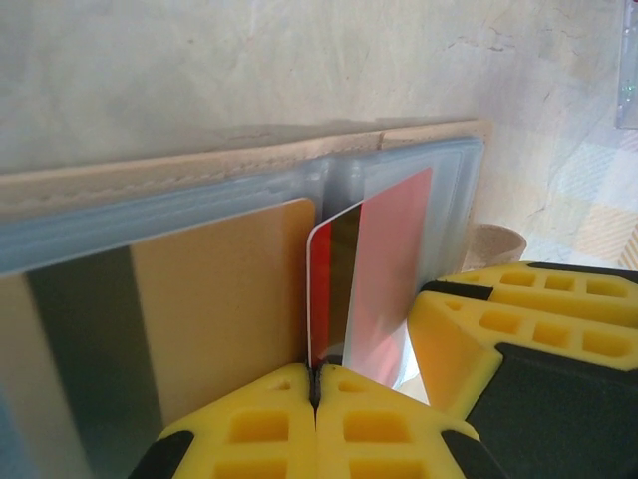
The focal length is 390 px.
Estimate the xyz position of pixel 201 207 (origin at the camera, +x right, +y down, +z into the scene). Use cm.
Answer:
(-1.9, -0.6, 6.5)

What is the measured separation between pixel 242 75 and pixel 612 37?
0.21m

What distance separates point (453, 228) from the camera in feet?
0.43

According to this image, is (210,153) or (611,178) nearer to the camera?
(210,153)

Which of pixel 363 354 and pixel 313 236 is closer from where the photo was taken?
pixel 313 236

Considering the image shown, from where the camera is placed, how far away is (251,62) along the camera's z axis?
2.62 inches

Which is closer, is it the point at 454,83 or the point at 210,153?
the point at 210,153

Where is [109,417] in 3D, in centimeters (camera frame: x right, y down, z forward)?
(-3.4, 2.9, 6.4)

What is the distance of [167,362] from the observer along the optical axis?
0.07 meters

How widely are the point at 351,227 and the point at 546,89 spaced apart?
125 mm

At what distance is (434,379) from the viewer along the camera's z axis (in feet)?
0.37

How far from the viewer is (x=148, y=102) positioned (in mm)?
58

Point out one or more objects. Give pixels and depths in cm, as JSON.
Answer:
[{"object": "orange-tan credit card", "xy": [219, 299], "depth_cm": 7.1}, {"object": "red credit card", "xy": [321, 289], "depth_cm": 8.6}]

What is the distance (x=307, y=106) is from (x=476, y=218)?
103 mm

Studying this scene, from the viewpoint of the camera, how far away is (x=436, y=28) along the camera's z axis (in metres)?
0.10

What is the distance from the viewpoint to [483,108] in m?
0.13

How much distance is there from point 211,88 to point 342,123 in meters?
0.03

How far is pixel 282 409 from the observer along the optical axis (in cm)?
6.9
